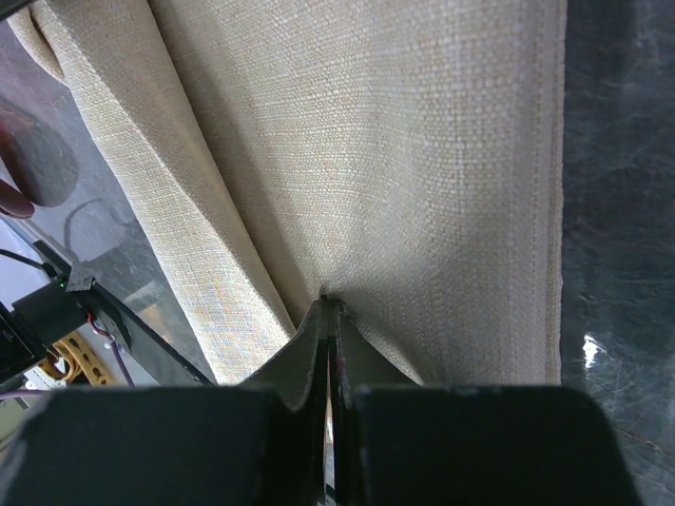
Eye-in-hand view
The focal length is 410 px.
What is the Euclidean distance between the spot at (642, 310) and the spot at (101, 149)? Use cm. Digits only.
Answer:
16.8
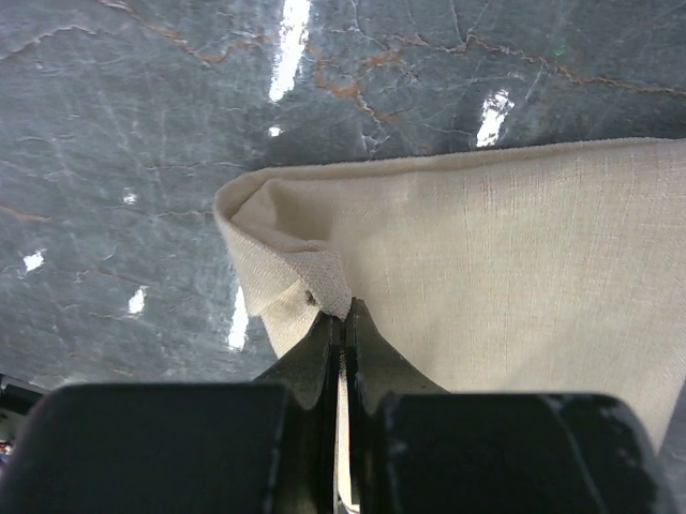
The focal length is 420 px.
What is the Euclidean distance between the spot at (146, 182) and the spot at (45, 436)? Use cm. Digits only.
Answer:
17.3
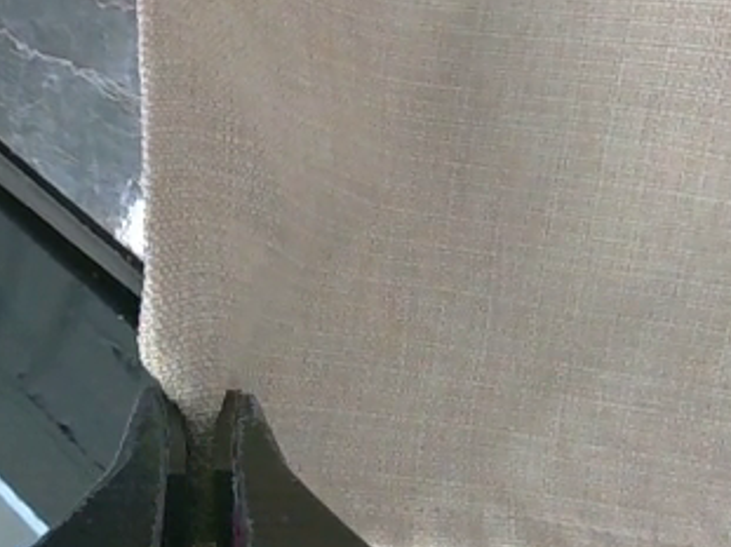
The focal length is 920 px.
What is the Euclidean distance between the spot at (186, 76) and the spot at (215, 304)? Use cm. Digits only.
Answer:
3.4
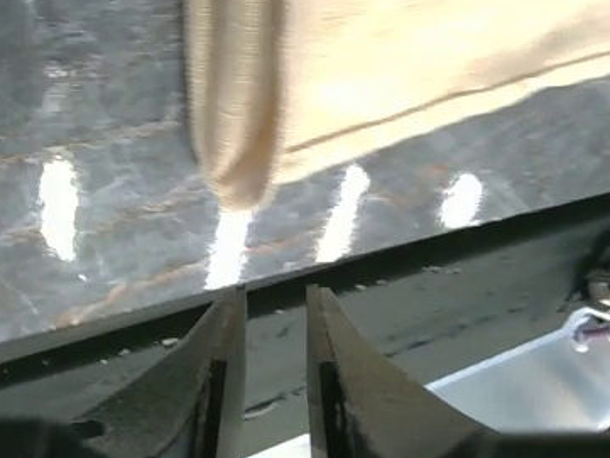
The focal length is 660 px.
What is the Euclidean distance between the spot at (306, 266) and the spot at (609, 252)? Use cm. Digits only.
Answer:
23.8
